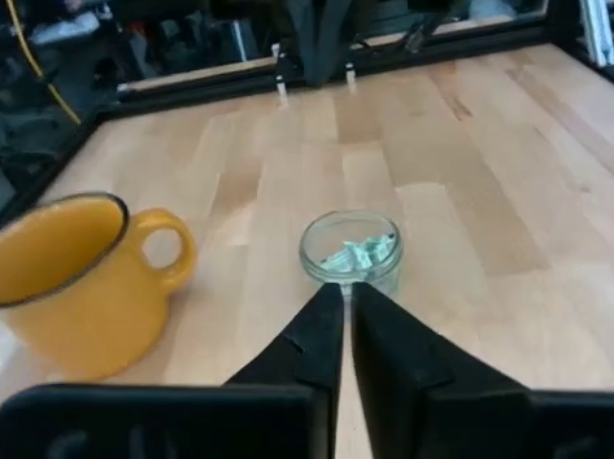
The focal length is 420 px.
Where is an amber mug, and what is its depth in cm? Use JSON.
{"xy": [74, 284], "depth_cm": 25.0}
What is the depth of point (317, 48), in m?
0.28
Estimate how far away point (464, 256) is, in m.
0.34
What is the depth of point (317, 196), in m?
0.44
